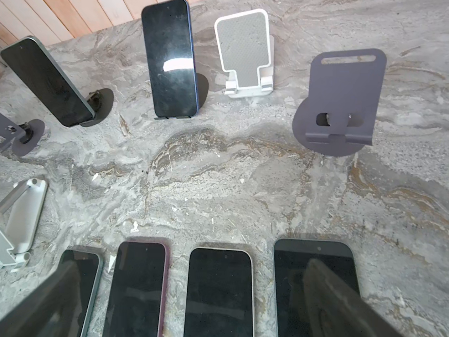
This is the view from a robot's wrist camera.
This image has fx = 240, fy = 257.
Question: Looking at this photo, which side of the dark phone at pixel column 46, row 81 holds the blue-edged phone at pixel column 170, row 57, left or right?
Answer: right

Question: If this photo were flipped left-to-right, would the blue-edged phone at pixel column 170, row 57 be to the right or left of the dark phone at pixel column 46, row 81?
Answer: left

